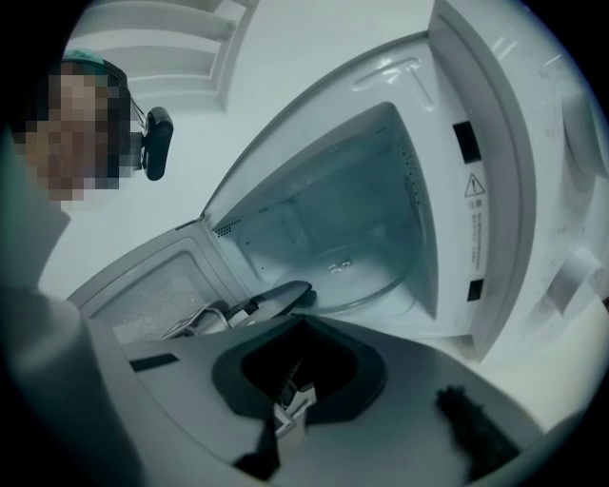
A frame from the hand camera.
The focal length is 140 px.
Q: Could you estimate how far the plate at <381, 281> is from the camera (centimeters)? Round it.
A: 19 cm
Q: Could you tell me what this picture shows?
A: A fisheye view from a gripper shows an open white microwave with a glass turntable inside, a dark-tipped gripper in front of it, and a person with a blurred face off to the left.
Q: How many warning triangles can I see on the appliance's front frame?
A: There is one warning triangle.
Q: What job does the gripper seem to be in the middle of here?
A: Using or reaching into an open microwave
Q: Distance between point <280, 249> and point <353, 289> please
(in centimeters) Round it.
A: 21 cm
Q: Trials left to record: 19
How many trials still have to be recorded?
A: 19 trials
